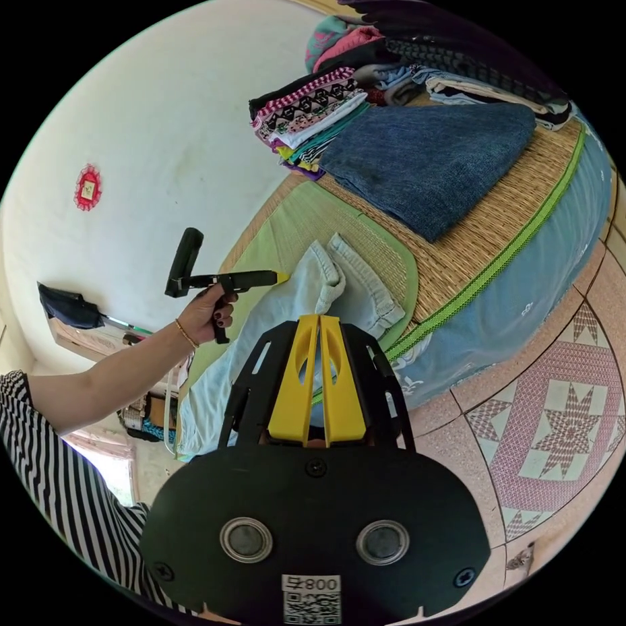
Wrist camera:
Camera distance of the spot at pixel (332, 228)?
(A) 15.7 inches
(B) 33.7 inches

(A) 15.7 inches

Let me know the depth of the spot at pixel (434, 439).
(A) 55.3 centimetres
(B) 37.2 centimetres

(A) 55.3 centimetres

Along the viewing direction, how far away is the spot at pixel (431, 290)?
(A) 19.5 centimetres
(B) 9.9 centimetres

(A) 19.5 centimetres

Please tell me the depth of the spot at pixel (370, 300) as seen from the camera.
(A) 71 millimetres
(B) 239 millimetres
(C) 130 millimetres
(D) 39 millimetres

(B) 239 millimetres

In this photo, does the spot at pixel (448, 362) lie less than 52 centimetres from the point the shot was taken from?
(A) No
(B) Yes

(B) Yes

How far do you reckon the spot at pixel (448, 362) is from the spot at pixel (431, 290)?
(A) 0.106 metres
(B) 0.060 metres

(A) 0.106 metres

